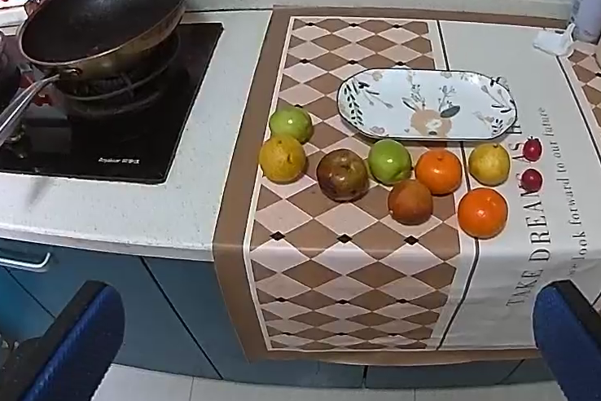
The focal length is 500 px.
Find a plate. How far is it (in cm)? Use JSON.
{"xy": [426, 103], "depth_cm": 77.9}
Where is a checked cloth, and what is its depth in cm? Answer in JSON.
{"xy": [347, 276], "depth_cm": 62.6}
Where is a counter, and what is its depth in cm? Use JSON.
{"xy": [190, 191], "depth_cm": 67.3}
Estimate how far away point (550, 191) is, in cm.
65.5
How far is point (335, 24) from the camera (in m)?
0.955
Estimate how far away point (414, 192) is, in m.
0.604
